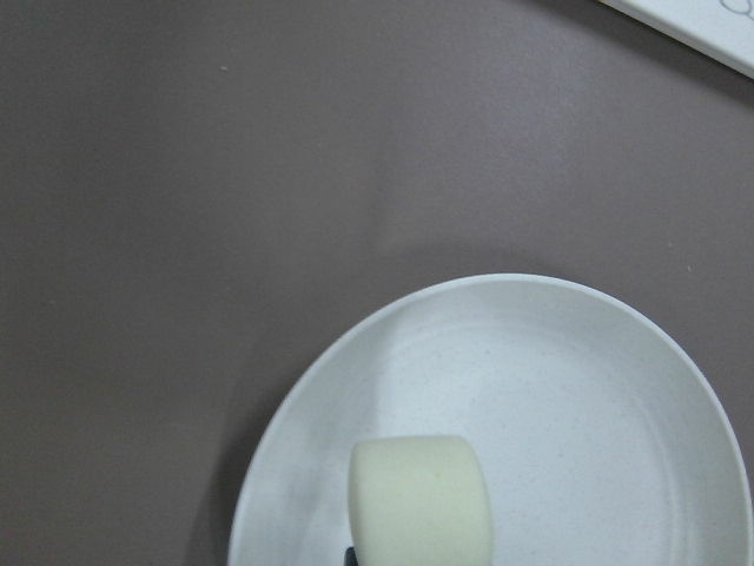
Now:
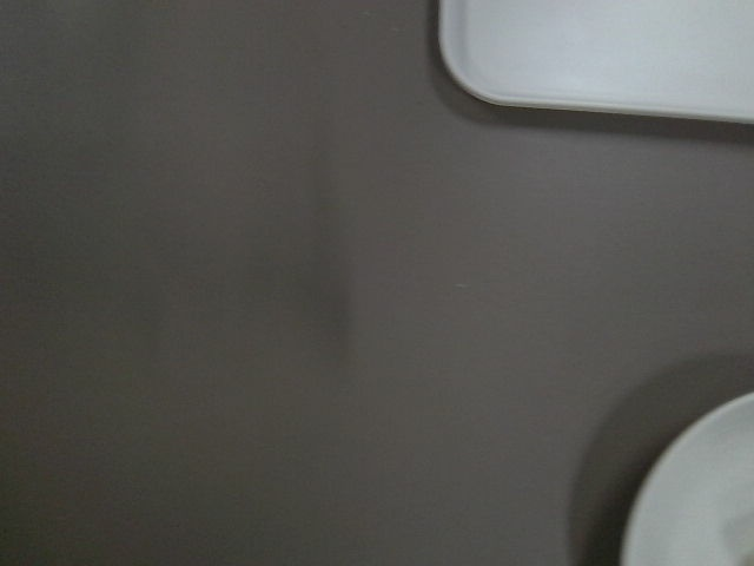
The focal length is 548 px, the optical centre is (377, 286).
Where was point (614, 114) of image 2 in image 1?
out of view
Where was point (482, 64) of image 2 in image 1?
out of view
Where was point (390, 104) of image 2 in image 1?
out of view
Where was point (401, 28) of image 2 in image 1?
out of view
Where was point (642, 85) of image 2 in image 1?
out of view
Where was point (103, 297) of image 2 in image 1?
out of view
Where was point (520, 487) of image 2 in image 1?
[222, 331]
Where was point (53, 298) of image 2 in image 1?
out of view
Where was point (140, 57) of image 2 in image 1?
out of view
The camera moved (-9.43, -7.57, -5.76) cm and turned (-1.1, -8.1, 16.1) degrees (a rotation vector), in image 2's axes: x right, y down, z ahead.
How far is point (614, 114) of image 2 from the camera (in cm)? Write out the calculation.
Match in image 1: out of view, so can't triangulate
Estimated depth ≈ 29.8 cm
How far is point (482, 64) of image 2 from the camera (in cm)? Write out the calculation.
Match in image 1: out of view, so can't triangulate
Estimated depth ≈ 29.8 cm
